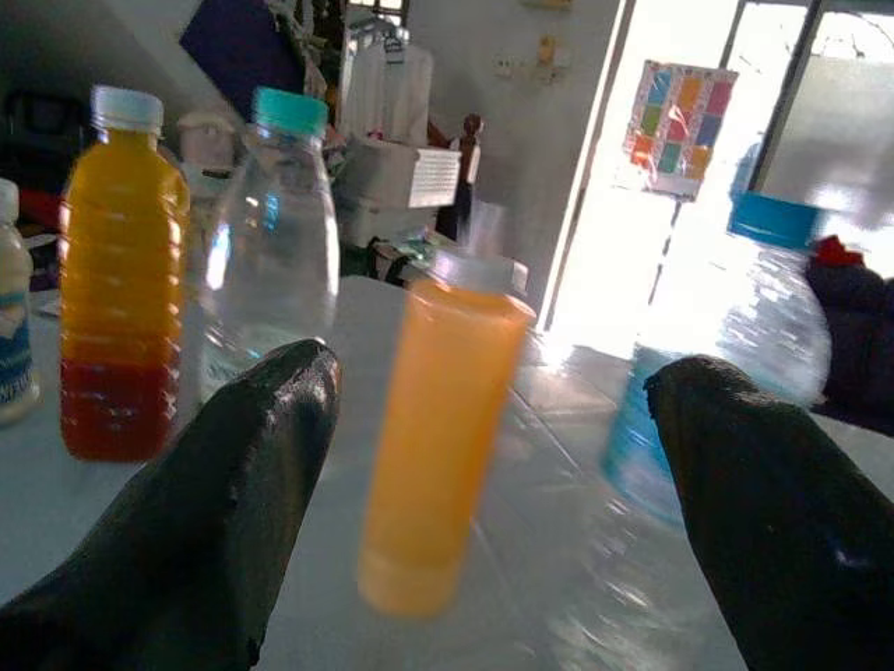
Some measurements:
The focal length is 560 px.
Excluding the object nearer the right edge of the view, which one remains, the blue cap near <294, 112> or the orange juice bottle near <126, 208>?

the orange juice bottle

Compared with the orange juice bottle near <126, 208>, is the blue cap near <294, 112> the object that calls for a narrower grip from the robot hand?

yes

Held up at the same distance, which would hide a larger area of the wall behind it, the orange juice bottle near <126, 208> or the blue cap near <294, 112>?

the orange juice bottle

From the camera's view, which side of the blue cap near <294, 112> should I push, right or left, to slide it toward the orange juice bottle near <126, 208>?

right

